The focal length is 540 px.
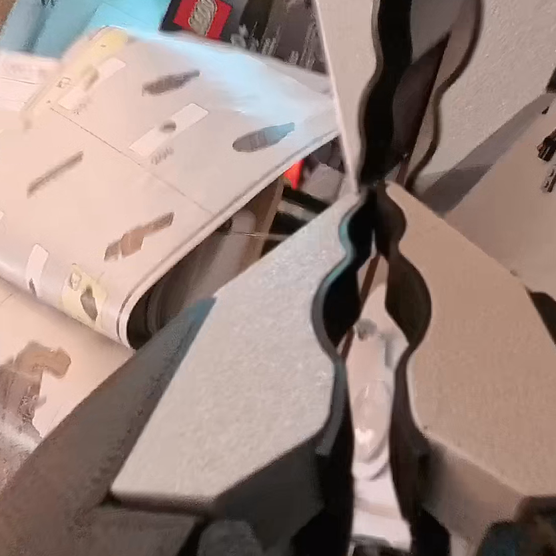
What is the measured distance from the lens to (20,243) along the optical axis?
0.364m

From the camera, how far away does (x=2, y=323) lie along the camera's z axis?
0.371m

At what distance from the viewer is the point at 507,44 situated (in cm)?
10.6

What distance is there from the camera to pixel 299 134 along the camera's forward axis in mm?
346

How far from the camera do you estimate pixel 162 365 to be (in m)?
0.086

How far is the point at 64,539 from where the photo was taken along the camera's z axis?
0.066 meters

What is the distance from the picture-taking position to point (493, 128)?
11.7 centimetres

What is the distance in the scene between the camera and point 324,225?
0.114 metres

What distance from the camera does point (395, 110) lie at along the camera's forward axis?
0.528m
